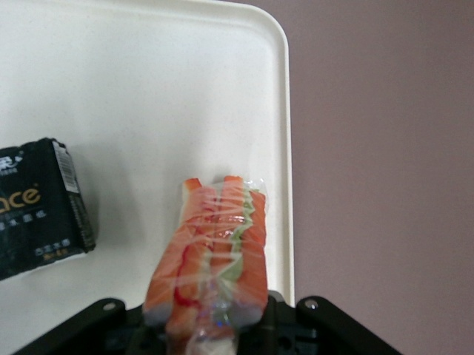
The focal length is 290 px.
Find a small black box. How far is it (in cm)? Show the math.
Location: (41, 211)
Opposite edges: (14, 147), (49, 264)
Size in the image = √((49 − 14)² + (264 − 147)²) = 122 px
Actual size ≈ 7.1 cm
Distance = focal length × actual size ÷ size in the image = 290 × 7.1 ÷ 122 = 16.9 cm
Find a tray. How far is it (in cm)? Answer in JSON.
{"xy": [148, 89], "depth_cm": 21.2}
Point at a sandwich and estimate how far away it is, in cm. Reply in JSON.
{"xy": [215, 252], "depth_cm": 11.4}
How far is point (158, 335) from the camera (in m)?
0.084
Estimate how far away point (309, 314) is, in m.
0.101
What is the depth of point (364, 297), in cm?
22.6
